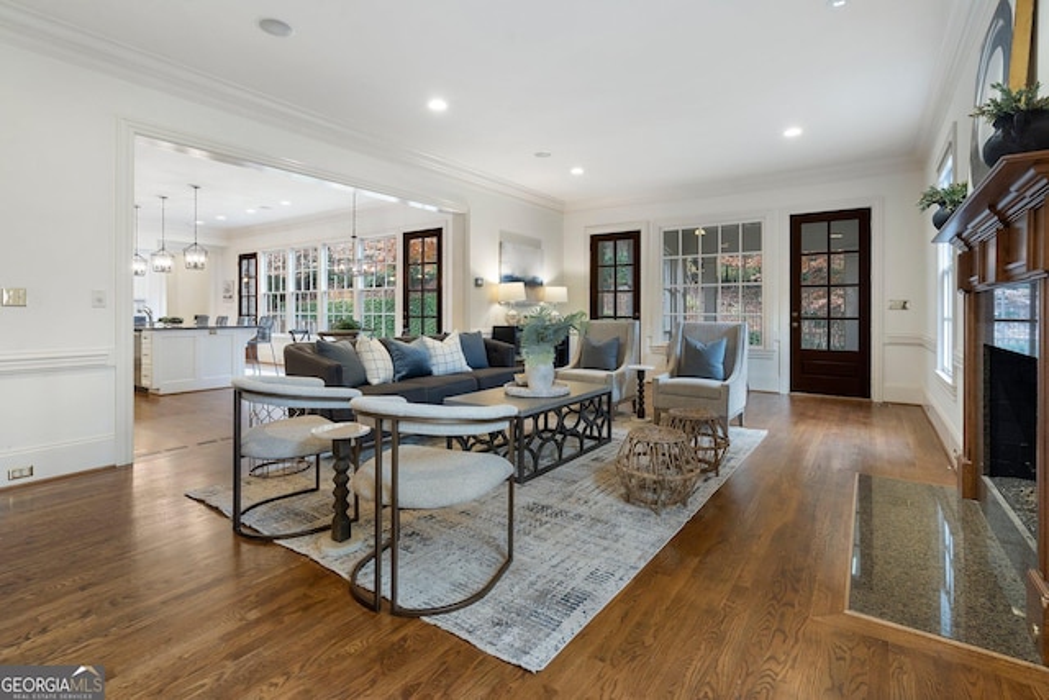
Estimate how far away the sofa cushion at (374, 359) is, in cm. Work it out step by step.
Edge pixels: (362, 334), (380, 384)
Physical size ≈ 43.0 cm
Apparent size = √((380 - 362)² + (384 - 334)²) = 53 px
Focal length ≈ 530 px
Distance from the camera = focal length × physical size / apparent size = 530 × 43.0 / 53 = 430.0 cm
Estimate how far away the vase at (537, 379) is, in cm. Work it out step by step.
Edge pixels: (539, 361), (539, 394)
Physical size ≈ 22.2 cm
Apparent size = 394 - 361 = 33 px
Distance from the camera = focal length × physical size / apparent size = 530 × 22.2 / 33 = 356.5 cm
